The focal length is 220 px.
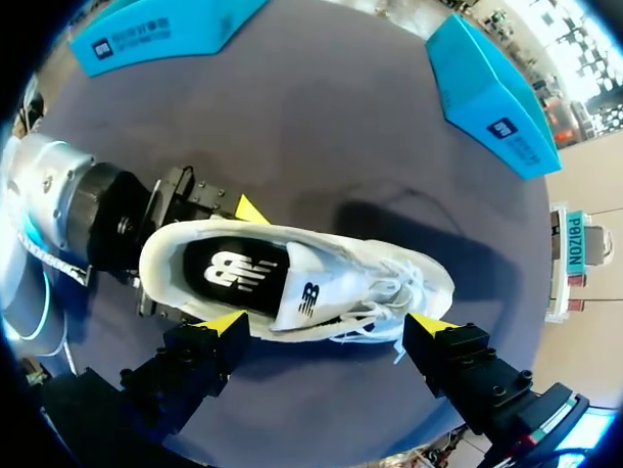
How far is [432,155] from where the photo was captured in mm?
278

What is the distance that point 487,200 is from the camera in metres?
0.301

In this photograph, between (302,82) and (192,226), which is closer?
(192,226)

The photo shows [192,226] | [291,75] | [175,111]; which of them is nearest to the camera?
[192,226]

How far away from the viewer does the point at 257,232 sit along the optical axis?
124mm

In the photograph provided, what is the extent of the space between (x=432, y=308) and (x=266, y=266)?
16.8cm

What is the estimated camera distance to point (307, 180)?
0.767 feet

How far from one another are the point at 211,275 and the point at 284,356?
119 millimetres

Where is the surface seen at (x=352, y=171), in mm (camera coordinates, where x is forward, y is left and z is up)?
(246, -49, 75)

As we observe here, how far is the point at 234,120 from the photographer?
0.731ft

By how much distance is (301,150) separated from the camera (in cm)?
23.6

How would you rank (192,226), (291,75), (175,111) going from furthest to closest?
(291,75) > (175,111) > (192,226)

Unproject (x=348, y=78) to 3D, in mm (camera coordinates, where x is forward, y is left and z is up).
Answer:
(263, -52, 239)

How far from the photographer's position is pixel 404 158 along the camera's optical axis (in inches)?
10.43

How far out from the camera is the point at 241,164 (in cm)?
22.0

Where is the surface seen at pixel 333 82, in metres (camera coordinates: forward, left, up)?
(0.256, -0.027, 0.221)

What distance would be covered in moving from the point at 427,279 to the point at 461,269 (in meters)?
0.144

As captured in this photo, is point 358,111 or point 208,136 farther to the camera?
point 358,111

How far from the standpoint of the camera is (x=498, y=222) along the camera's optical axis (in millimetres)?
305

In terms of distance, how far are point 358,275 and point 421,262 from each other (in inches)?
3.68

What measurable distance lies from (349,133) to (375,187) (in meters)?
0.078

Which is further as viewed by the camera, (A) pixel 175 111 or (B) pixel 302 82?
(B) pixel 302 82

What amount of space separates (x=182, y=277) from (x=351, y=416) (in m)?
0.272
